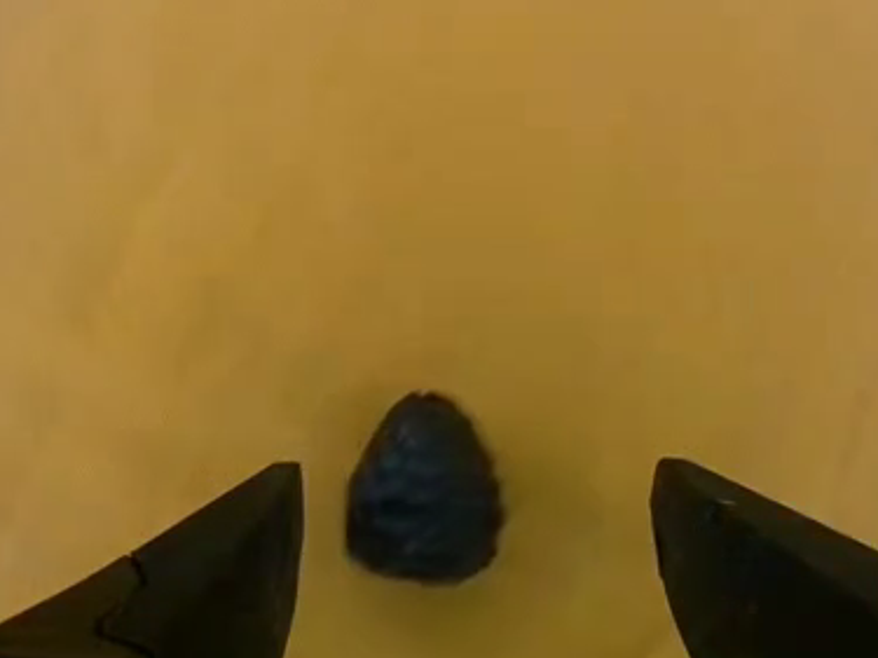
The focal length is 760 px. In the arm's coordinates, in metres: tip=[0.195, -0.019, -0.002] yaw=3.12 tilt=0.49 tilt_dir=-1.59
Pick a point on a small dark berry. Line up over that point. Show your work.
Small dark berry: at (422, 490)
Spot straight below the gripper: (460, 500)
Offset right in the picture: about -0.006 m
Offset up in the picture: about 0.001 m
Picture right, in the arm's axes = (cos(yaw), sin(yaw)) = (cos(3.12), sin(3.12)) = (-1.000, 0.022)
Picture up, in the arm's axes = (-sin(yaw), cos(yaw)) = (-0.022, -1.000)
Move = offset right * picture right + offset up * picture up = -0.006 * (-1.000, 0.022) + 0.001 * (-0.022, -1.000) = (0.006, -0.001) m
Goal = tip + move = (0.195, -0.019) + (0.006, -0.001) = (0.201, -0.020) m
Length of the move = sqrt(0.006^2 + (-0.001)^2) = 0.006 m
Already lined up (within 0.02 m)? 0.006 < 0.02, so yes
